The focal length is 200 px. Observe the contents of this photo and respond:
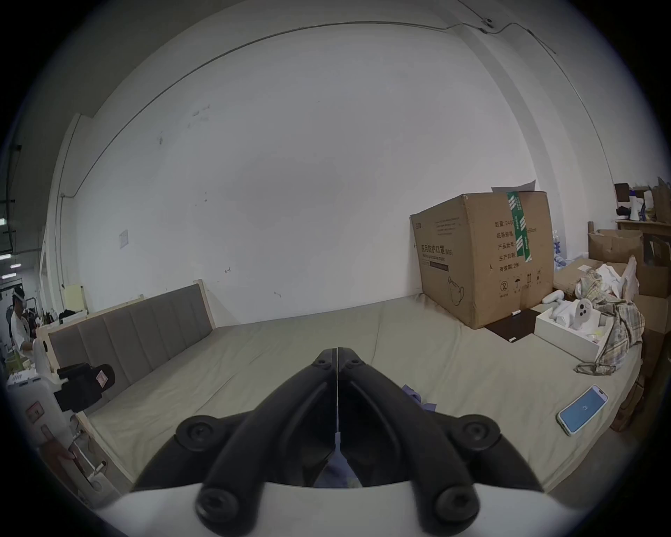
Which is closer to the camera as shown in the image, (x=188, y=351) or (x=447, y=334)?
(x=447, y=334)

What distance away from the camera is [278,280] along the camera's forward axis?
1251 mm

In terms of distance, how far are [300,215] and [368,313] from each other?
71.2cm

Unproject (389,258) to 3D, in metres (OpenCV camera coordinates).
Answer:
(0.336, -0.066, 1.209)

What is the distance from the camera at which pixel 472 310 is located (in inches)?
24.47

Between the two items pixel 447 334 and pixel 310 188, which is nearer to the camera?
pixel 447 334

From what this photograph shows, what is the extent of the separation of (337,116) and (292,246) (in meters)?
0.958

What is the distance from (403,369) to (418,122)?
1.501 metres

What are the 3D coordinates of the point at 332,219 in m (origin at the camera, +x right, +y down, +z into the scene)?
(-0.015, -0.303, 1.193)

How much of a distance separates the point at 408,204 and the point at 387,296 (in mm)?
605

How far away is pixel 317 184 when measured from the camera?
3.837 ft

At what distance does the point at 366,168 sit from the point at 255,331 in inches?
47.99

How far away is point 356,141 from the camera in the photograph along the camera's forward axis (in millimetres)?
1124

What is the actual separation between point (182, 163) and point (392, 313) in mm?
1916

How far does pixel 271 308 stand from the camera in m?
1.275

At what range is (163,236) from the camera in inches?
49.01

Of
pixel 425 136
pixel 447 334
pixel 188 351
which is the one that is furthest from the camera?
pixel 425 136

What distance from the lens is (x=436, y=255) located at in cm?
90.4

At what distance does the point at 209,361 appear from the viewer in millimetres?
744

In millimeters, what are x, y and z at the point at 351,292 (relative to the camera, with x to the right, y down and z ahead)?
(101, 147, 1242)

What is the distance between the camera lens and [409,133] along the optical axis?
1097 mm

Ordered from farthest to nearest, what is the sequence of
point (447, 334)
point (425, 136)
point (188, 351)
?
point (425, 136) > point (188, 351) > point (447, 334)

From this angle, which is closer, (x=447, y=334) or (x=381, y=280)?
(x=447, y=334)
